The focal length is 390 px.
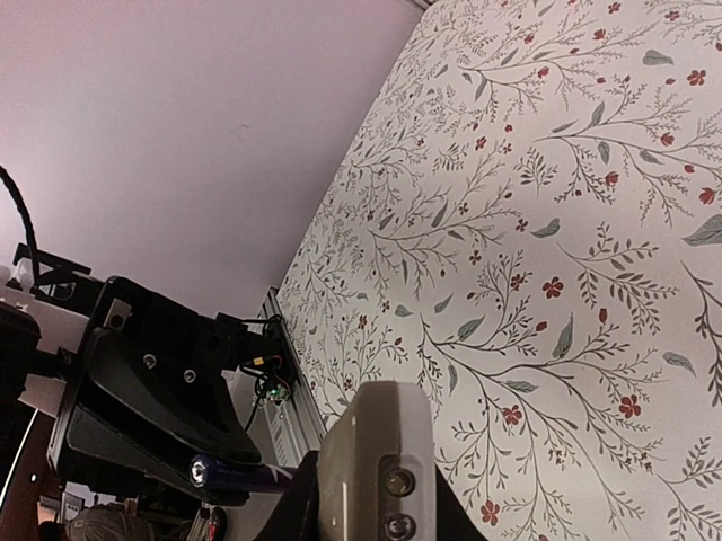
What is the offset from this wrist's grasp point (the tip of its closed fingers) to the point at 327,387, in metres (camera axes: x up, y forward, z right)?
(-0.100, 0.389, -0.046)

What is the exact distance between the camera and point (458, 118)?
1.443ft

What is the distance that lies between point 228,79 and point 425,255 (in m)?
0.540

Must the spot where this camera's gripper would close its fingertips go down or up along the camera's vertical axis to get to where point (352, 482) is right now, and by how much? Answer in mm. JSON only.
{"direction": "up", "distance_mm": 18}

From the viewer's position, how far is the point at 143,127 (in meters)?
0.627

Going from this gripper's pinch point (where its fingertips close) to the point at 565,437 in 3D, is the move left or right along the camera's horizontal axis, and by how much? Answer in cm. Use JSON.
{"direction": "right", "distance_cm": 12.7}

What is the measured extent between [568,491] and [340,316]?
37.5 cm

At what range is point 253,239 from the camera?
0.789m

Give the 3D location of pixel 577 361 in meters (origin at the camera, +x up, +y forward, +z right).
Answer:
(-0.060, 0.219, 0.139)

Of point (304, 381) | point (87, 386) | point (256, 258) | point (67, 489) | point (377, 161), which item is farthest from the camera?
point (67, 489)

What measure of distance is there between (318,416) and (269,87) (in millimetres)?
602

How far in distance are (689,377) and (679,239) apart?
0.083m

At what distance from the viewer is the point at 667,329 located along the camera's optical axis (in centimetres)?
17.3

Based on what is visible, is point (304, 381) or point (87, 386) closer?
point (87, 386)

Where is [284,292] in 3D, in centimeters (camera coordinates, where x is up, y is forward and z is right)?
(-4.6, 75.5, -15.4)

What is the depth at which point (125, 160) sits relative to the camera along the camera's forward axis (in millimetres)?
636

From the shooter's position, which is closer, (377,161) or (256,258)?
(377,161)

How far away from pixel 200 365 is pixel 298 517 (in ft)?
0.391

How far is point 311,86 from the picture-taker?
28.13 inches

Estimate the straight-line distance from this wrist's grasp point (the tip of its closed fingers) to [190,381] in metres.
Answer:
0.096

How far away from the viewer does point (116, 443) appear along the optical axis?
0.108 meters

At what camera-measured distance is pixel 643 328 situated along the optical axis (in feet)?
0.613

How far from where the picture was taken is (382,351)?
0.409 meters

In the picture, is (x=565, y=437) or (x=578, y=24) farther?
(x=578, y=24)

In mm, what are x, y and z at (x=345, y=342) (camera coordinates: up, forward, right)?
(-92, 484, -21)

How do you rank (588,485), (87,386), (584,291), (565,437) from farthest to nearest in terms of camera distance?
(584,291) → (565,437) → (588,485) → (87,386)

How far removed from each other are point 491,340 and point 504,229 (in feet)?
0.320
